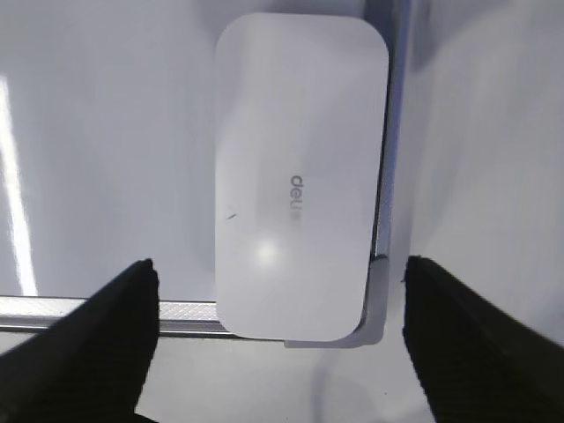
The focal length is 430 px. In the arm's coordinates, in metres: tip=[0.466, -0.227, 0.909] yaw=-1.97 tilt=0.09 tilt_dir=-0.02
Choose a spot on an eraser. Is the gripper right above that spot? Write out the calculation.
Eraser: at (300, 176)
Where the gripper would land: (281, 222)
Gap right in the image ~ 0.007 m
Gap up in the image ~ 0.018 m
Image right, in the arm's axes = (cos(yaw), sin(yaw)) = (cos(-1.97), sin(-1.97)) = (-0.389, -0.921)
Image up, in the arm's axes = (-sin(yaw), cos(yaw)) = (0.921, -0.389)
Move = gap right * image right + gap up * image up = 0.007 * (-0.389, -0.921) + 0.018 * (0.921, -0.389) = (0.014, -0.013) m
Target = tip + move = (0.466, -0.227) + (0.014, -0.013) = (0.480, -0.240) m
Length of the move = sqrt(0.014**2 + (-0.013)**2) = 0.019 m
Lined up (within 0.02 m)? 0.019 < 0.02, so yes
